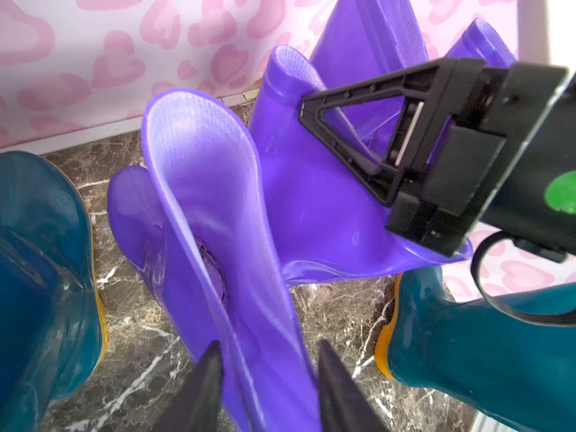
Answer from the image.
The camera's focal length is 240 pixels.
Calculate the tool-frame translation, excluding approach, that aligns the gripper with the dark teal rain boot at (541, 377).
right: 267 millimetres, then down: 150 millimetres

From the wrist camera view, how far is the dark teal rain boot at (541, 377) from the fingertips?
317 millimetres

